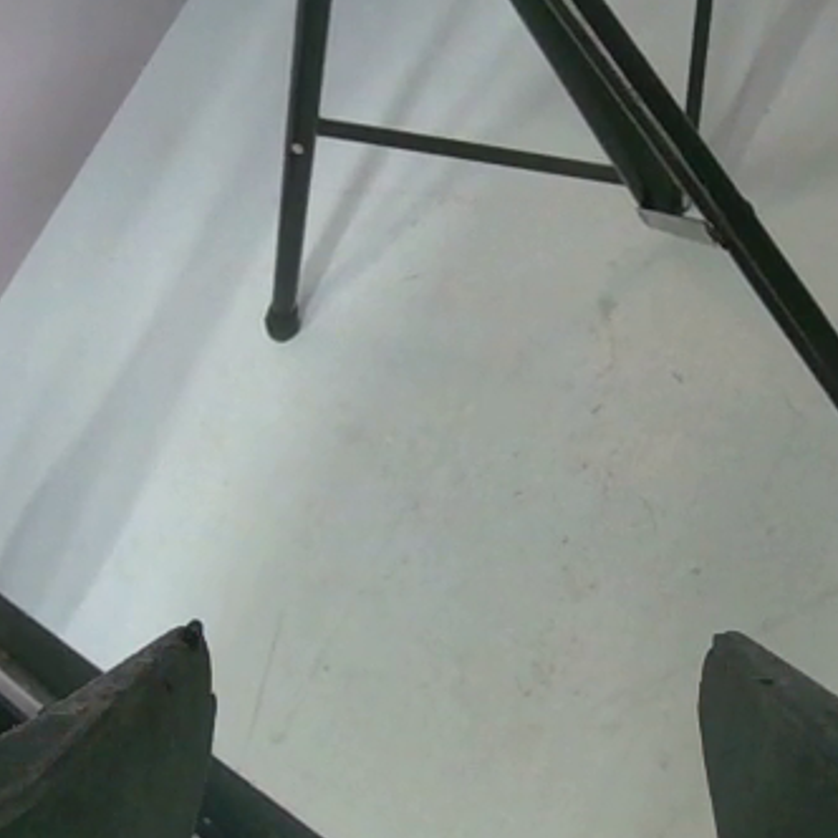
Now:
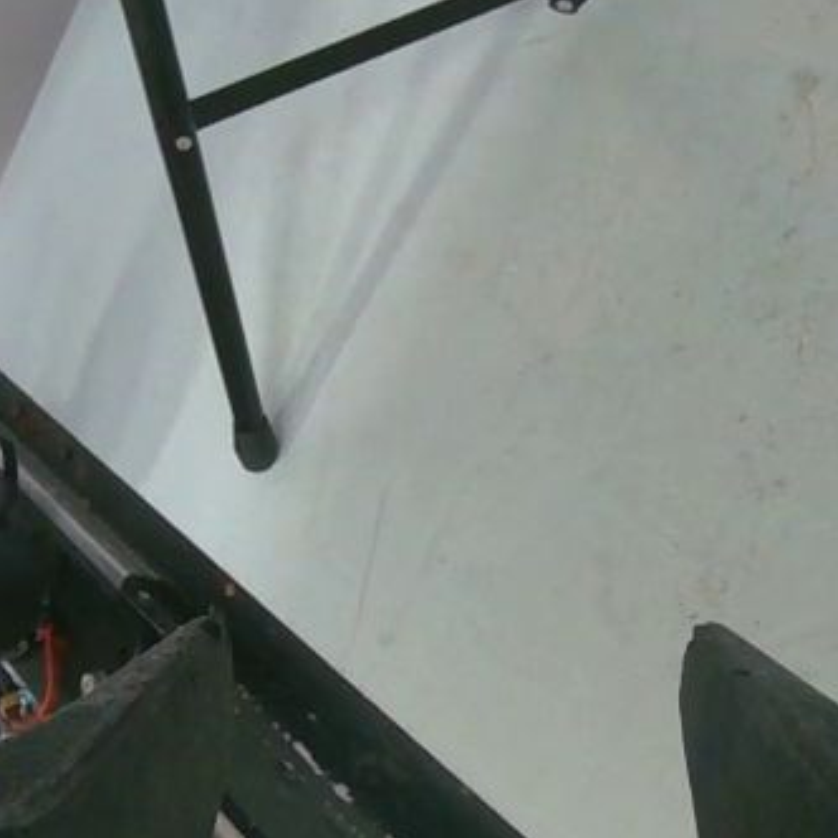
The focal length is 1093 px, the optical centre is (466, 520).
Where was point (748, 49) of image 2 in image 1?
[567, 283]
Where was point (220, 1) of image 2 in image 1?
[167, 240]
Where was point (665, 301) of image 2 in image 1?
[507, 460]
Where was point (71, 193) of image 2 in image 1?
[15, 392]
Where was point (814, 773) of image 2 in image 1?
on the gripper
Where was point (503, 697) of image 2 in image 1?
[376, 775]
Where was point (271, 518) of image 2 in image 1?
hidden
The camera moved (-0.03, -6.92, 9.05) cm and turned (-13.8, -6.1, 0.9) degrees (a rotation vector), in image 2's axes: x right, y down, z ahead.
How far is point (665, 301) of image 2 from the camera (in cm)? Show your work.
Match in image 1: (507, 460)
Lens distortion: small
Corrected for the turn = (507, 460) rotated by (13.8, 6.1, -0.9) degrees = (626, 183)
Shift in y = 183 - 301 = -118 px
Pixels from centre = 183 - 520 = -337 px
Depth = (focal length * move down - pixels from centre * move ahead) / shift = (1093 * (-6.92) - (-337) * 9.05) / (-118) = (-7563.56 - (-3049.85)) / (-118) = -4513.71 / (-118) = 38.3 cm
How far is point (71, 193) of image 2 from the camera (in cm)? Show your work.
Match in image 1: (15, 392)
Lens distortion: small
Corrected for the turn = (15, 392) rotated by (13.8, 6.1, -0.9) degrees = (121, 129)
Shift in y = 129 - 193 = -64 px
Pixels from centre = 129 - 520 = -391 px
Depth = (focal length * move down - pixels from centre * move ahead) / shift = (1093 * (-6.92) - (-391) * 9.05) / (-64) = (-7563.56 - (-3538.55)) / (-64) = -4025.01 / (-64) = 62.9 cm
